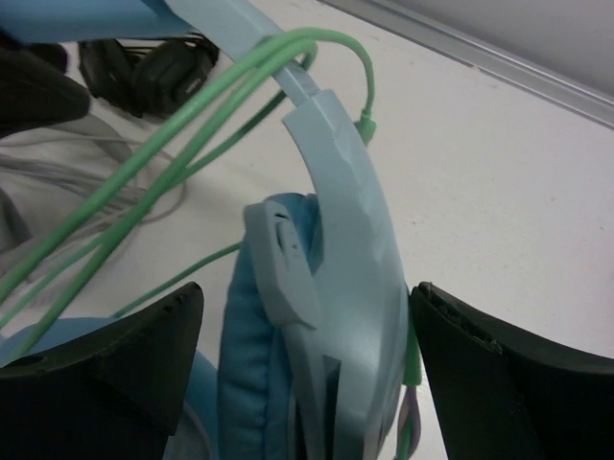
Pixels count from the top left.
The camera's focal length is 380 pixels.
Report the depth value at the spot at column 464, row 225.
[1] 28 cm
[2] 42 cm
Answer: [2] 42 cm
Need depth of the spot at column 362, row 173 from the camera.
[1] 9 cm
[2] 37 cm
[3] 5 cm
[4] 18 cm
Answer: [1] 9 cm
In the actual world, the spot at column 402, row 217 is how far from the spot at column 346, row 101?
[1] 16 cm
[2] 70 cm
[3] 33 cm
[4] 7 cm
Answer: [1] 16 cm
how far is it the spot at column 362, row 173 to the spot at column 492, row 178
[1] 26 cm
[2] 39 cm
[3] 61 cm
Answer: [2] 39 cm
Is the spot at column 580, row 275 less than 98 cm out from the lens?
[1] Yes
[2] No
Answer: [1] Yes
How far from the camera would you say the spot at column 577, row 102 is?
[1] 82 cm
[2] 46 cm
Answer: [2] 46 cm
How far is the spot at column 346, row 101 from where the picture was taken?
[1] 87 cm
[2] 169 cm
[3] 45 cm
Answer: [3] 45 cm
